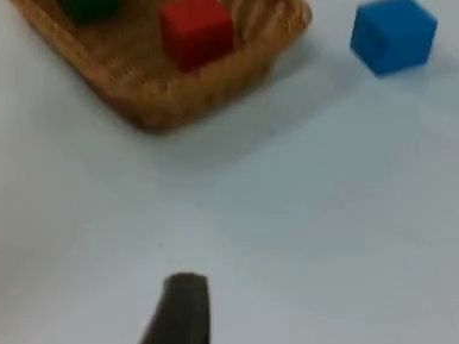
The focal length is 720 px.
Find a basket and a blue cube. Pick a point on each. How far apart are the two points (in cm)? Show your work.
Basket: pixel (151, 112), depth ≈ 56.2 cm
Blue cube: pixel (393, 32), depth ≈ 60.6 cm
Gap in the image plane ≈ 21.1 cm
Depth gap = 60.6 − 56.2 = 4.4 cm
Distance = √(gap in the image plane² + depth gap²) = √(21.1² + 4.4²) = 21.6 cm
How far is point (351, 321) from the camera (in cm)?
46.9
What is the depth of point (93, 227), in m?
0.530
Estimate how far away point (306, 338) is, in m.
0.462
